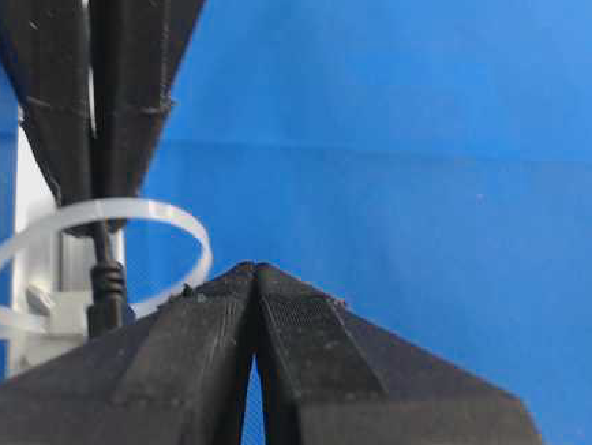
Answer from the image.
how far away is the point at (551, 321) from the point at (411, 217)
[cm]
5.8cm

i need the depth for the point at (352, 116)
[cm]
32.8cm

How far off is the point at (352, 116) from the point at (512, 212) in cm?
6.8cm

Where along the depth axis is the point at (333, 311), counting from the camera in cm?
11.6cm

How much distance separates the camera from the point at (512, 212) in cm?
31.8cm

